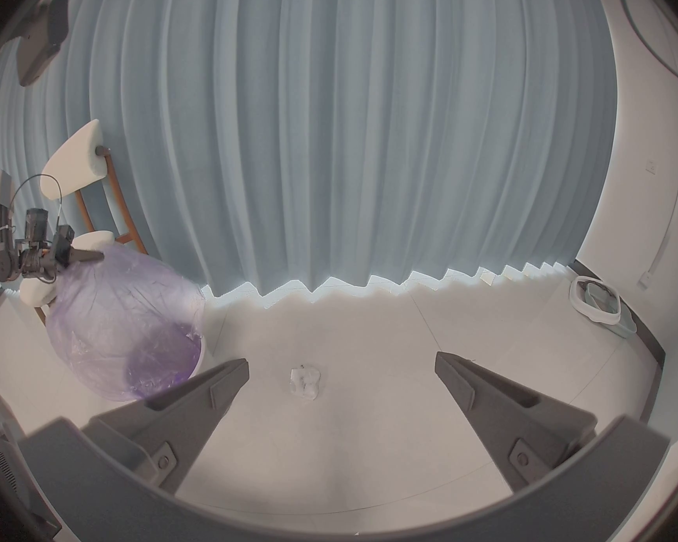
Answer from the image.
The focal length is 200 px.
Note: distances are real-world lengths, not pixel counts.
- How far is the spot at pixel (311, 351) located from the spot at pixel (455, 125)?
- roughly 873 mm
- Guess how far the spot at pixel (275, 186) is from the lens.
- roughly 620 mm
- So how far away from us is the spot at pixel (291, 410) in this picture?
- roughly 489 mm
- What's the z-distance of the spot at pixel (454, 102) from the camera?
- roughly 449 mm
- Not the pixel distance, the real one: how far is the spot at pixel (275, 186) from the spot at pixel (454, 102)?
- roughly 635 mm
- distance from camera to the spot at pixel (322, 416)?
- roughly 480 mm
- Out of the spot at pixel (372, 299) and the spot at pixel (455, 125), which is closer in?
- the spot at pixel (455, 125)
